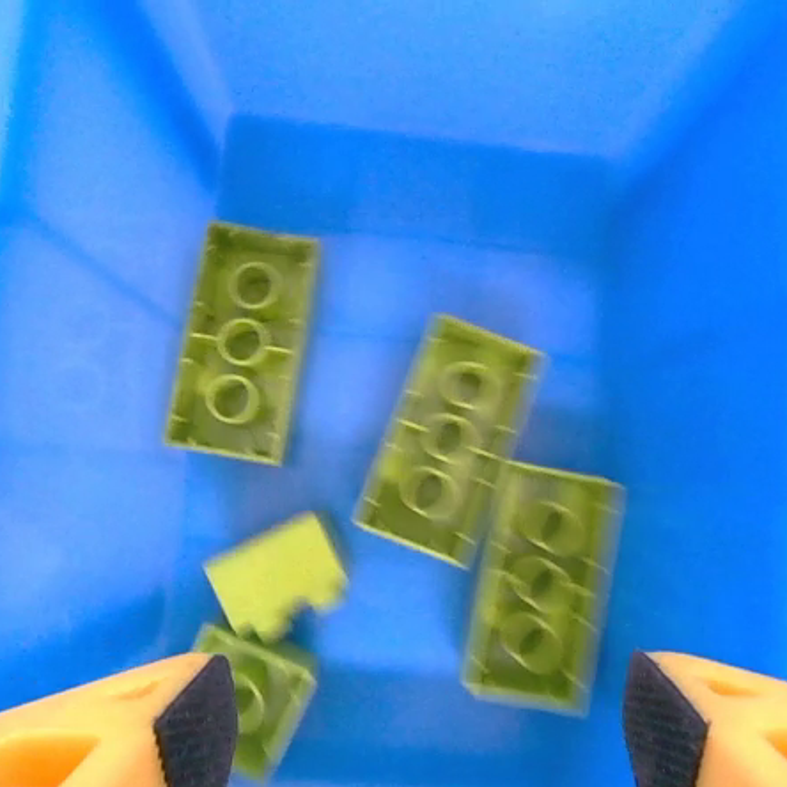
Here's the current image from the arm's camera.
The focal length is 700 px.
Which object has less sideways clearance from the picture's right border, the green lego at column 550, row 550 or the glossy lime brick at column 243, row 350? the green lego
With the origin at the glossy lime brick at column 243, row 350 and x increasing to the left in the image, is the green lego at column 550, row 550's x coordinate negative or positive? negative
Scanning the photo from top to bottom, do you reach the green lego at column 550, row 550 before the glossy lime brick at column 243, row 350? no
